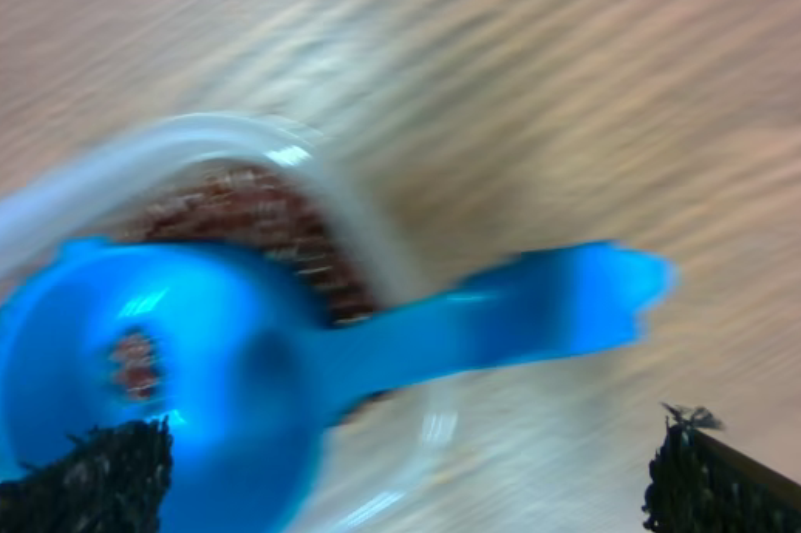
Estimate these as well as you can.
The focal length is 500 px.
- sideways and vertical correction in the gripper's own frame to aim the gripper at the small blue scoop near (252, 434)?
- Left: 5.1 cm, then down: 4.0 cm.
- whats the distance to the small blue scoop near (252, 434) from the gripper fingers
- 8.0 cm.
